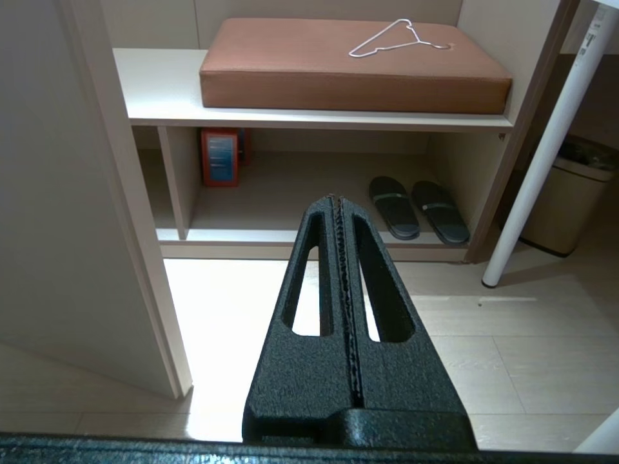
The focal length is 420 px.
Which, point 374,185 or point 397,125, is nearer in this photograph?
point 397,125

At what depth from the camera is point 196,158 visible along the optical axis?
4.153ft

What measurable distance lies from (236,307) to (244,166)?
573mm

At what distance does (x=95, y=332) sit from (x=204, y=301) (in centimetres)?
32.8

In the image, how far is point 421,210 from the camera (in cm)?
129.2

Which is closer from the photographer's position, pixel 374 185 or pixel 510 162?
pixel 510 162

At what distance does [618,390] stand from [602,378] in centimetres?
3.4

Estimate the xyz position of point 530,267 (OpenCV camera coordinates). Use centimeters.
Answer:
(63.6, 10.1, 122.5)

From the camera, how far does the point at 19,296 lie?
30.31 inches

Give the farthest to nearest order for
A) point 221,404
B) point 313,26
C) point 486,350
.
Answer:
point 313,26 > point 486,350 > point 221,404

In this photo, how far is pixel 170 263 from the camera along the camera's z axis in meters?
1.169

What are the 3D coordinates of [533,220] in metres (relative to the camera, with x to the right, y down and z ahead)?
(0.668, -0.036, 1.271)

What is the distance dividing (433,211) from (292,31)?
0.651 metres

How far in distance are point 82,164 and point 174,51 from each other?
856 mm

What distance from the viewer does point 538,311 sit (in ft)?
3.607

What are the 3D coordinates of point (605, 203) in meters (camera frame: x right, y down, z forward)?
(1.022, -0.097, 1.473)

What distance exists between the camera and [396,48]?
104.6cm

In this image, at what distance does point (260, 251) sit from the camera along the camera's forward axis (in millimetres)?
1202

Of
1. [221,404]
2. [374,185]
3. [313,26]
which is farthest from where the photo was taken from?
[374,185]

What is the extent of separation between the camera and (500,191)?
1072 millimetres

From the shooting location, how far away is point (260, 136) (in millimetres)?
1505

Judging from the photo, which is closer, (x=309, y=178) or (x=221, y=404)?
(x=221, y=404)

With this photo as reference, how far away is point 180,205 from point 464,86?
0.757 meters
